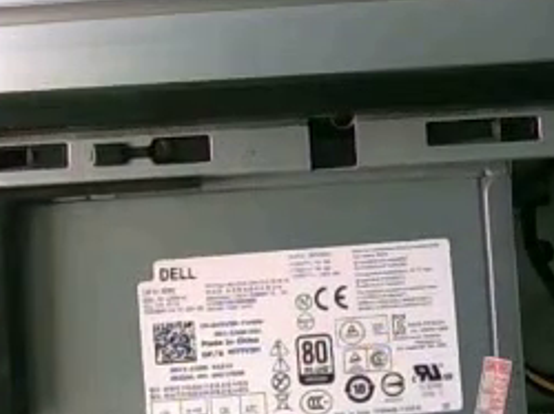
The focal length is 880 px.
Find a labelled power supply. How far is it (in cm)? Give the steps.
Pixel: (258, 346)
Opposite edges: (22, 355), (508, 323)
Span in the image = √((508 − 22)² + (355 − 323)²) = 487 px
Physical span ≈ 12.0 cm
Depth = focal length × physical span / span in the image = 880 × 12.0 / 487 = 21.7 cm
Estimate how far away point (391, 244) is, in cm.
21.6
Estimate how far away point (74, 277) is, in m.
0.215
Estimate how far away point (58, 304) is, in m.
0.215
